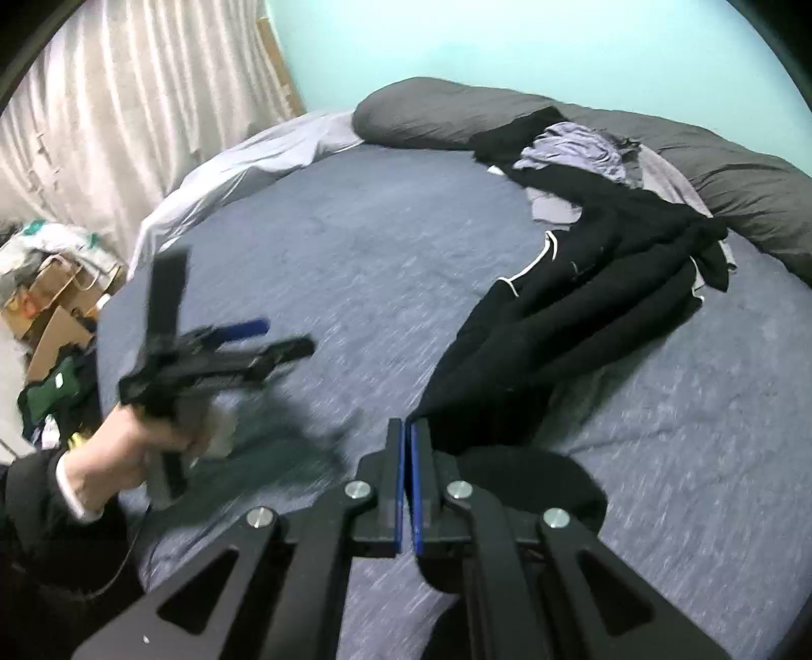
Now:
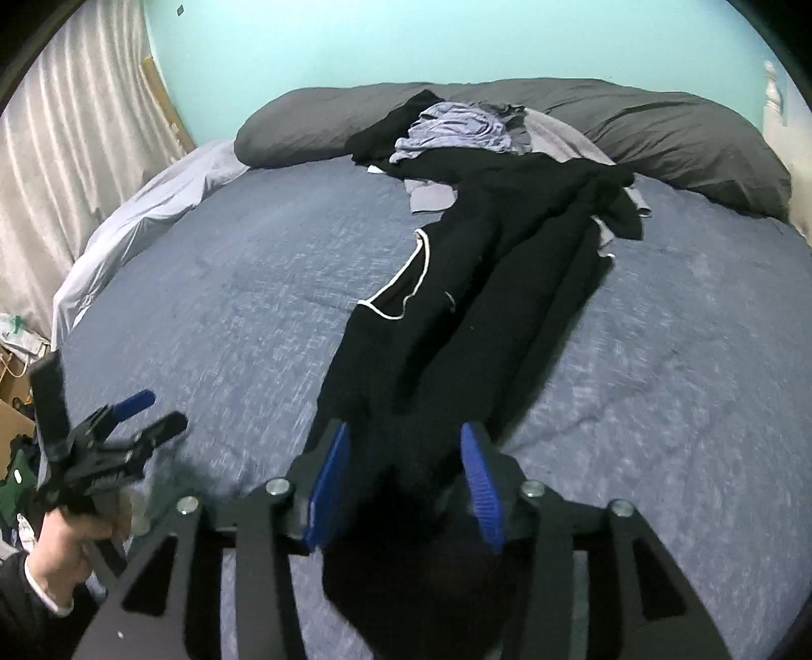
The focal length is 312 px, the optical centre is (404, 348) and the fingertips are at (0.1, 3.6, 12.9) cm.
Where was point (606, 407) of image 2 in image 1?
[680, 427]
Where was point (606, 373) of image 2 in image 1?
[684, 398]
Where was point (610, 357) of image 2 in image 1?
[689, 385]
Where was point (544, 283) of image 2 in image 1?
[644, 290]
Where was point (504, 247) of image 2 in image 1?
[620, 252]
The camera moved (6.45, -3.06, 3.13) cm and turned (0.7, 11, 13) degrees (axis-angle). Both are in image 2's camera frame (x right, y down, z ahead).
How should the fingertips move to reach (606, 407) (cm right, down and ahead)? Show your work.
Match in image 1: (680, 427)
Lens distortion: too large to triangulate
Depth by eye ~ 23.2 cm
Right of the camera ~ 17.9 cm
Down from the camera ~ 5.3 cm
Offset = (right, down, depth) - fingertips = (17.9, 5.3, 23.2) - (0.1, 3.6, 12.9) = (17.8, 1.7, 10.3) cm
Between the fingers? no
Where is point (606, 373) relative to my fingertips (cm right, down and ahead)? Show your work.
Match in image 1: (684, 398)
Lens distortion: too large to triangulate
Depth by eye ~ 25.2 cm
Right of the camera ~ 19.3 cm
Down from the camera ~ 2.4 cm
Offset = (right, down, depth) - fingertips = (19.3, 2.4, 25.2) - (0.1, 3.6, 12.9) = (19.2, -1.2, 12.3) cm
Between the fingers? no
